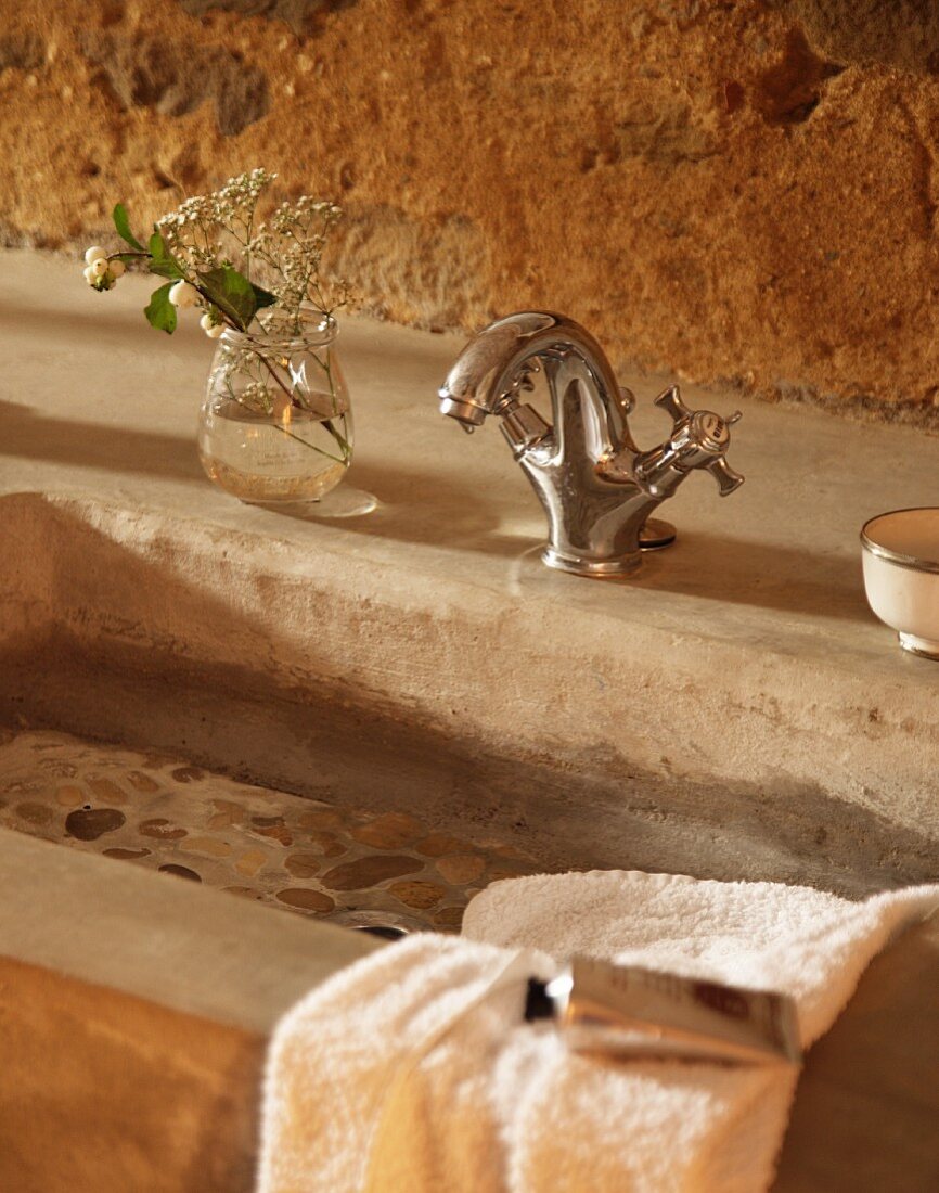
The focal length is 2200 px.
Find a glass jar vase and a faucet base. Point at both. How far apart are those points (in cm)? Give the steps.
Glass jar vase: pixel (277, 414), depth ≈ 116.7 cm
Faucet base: pixel (592, 564), depth ≈ 113.2 cm
Offset in the image plane ≈ 18.4 cm
Depth offset = 116.7 - 113.2 = 3.5 cm
Distance = √(offset in the image plane² + depth offset²) = √(18.4² + 3.5²) = 18.7 cm
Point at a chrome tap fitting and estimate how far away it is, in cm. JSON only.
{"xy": [580, 438], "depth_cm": 111.0}
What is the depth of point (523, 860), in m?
1.098
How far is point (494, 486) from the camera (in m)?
1.262
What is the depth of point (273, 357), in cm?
115.4
